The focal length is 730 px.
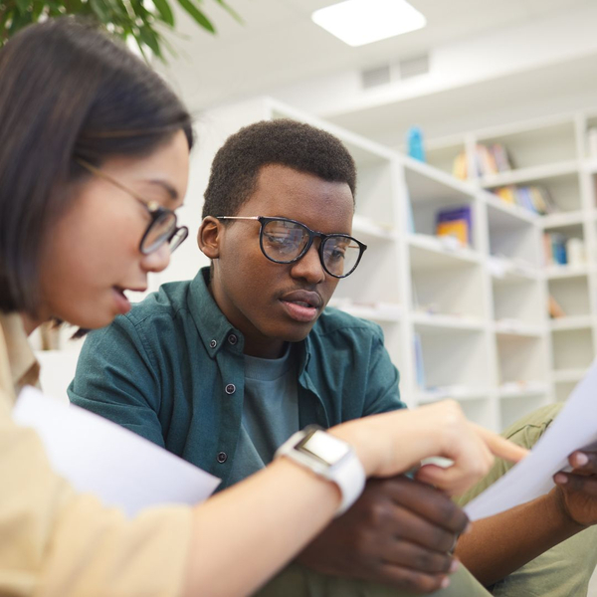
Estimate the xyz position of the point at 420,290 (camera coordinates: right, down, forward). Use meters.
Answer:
(0.62, -0.04, 3.71)

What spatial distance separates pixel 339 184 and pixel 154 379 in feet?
1.48

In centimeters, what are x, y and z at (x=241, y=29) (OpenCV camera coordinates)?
(-39, -185, 499)

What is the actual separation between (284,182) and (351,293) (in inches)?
66.8

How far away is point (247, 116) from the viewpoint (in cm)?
210

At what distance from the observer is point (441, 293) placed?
3.65m

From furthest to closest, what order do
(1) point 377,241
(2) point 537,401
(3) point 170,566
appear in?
(2) point 537,401 > (1) point 377,241 > (3) point 170,566

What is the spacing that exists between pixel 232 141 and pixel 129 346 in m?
0.44

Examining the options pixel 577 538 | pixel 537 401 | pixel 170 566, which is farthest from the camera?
pixel 537 401

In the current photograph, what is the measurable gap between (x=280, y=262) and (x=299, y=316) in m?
0.10

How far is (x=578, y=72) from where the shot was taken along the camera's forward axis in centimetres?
519

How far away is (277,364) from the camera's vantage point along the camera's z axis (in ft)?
4.17

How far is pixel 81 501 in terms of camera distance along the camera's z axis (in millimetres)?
524

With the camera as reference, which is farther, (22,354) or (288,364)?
(288,364)

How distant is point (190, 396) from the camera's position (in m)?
1.16

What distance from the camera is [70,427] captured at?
0.60 metres

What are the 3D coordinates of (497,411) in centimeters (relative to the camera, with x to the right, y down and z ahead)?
(98, 56, 358)

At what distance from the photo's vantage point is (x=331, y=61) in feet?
18.1

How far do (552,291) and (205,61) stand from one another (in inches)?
123

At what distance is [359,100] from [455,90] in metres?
0.73

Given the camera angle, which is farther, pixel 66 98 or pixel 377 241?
pixel 377 241

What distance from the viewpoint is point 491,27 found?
16.9 feet

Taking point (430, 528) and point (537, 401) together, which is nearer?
point (430, 528)
